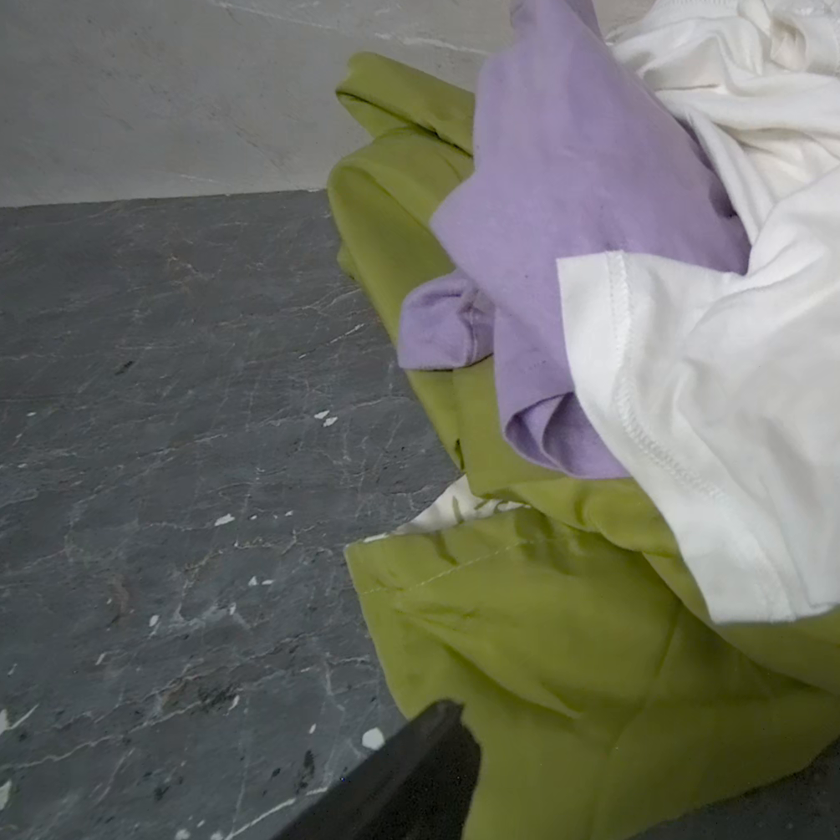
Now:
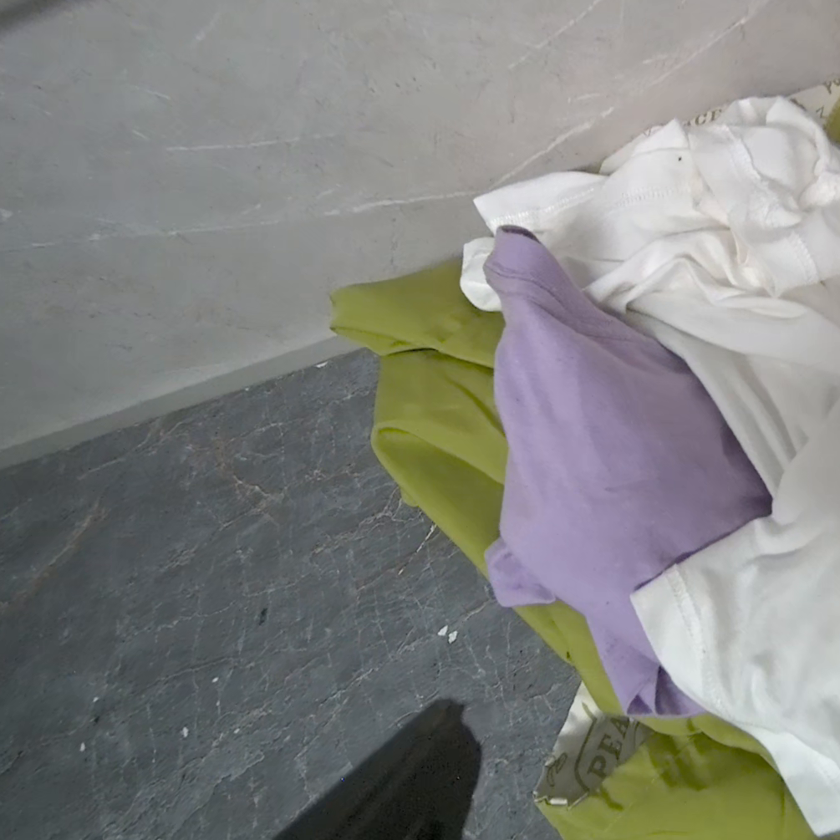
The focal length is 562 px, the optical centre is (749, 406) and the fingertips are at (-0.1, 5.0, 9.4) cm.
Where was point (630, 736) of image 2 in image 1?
[498, 512]
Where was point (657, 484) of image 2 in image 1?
[627, 163]
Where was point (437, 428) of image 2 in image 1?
[405, 180]
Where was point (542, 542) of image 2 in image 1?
[473, 202]
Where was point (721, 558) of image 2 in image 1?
[677, 276]
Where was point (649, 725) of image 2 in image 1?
[528, 498]
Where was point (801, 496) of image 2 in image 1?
[787, 230]
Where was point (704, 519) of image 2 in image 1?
[667, 232]
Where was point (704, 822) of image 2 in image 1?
[559, 622]
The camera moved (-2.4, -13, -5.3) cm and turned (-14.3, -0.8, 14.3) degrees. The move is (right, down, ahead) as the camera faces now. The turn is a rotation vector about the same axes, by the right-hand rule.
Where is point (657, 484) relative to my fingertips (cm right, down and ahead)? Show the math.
Match in image 1: (627, 163)
Lens distortion: small
With the camera's turn undone = (627, 163) rotated by (14.3, 0.8, -14.3) degrees = (534, 21)
Parallax in y = 21 - 484 = -463 px
Pixels from centre = 21 - 406 = -385 px
Depth = (focal length * move down - pixels from centre * move ahead) / parallax = (562 * (-13) - (-385) * (-5.3)) / (-463) = (-7306 - 2040.5) / (-463) = -9346.5 / (-463) = 20.2 cm
Right of the camera ~ -3.3 cm
Down from the camera ~ 2.6 cm
Offset = (right, down, depth) - fingertips = (-3.3, 2.6, 20.2) - (-0.1, 5.0, 9.4) = (-3.2, -2.4, 10.8) cm
Would the fingertips close on that exact spot? no
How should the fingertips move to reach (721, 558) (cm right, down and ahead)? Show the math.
Match in image 1: (677, 276)
Lens distortion: small
With the camera's turn undone = (677, 276) rotated by (14.3, 0.8, -14.3) degrees = (628, 142)
Parallax in y = 142 - 558 = -416 px
Pixels from centre = 142 - 406 = -264 px
Depth = (focal length * move down - pixels from centre * move ahead) / parallax = (562 * (-13) - (-264) * (-5.3)) / (-416) = (-7306 - 1399.2) / (-416) = -8705.2 / (-416) = 20.9 cm
Right of the camera ~ -1.0 cm
Down from the camera ~ 5.3 cm
Offset = (right, down, depth) - fingertips = (-1.0, 5.3, 20.9) - (-0.1, 5.0, 9.4) = (-0.9, 0.3, 11.5) cm
Would the fingertips close on that exact spot? no
